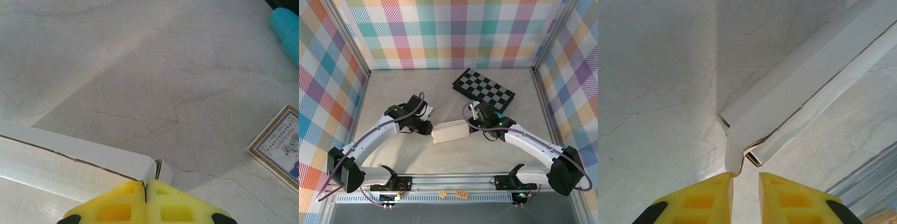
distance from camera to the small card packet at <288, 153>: 19.0cm
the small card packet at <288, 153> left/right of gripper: right
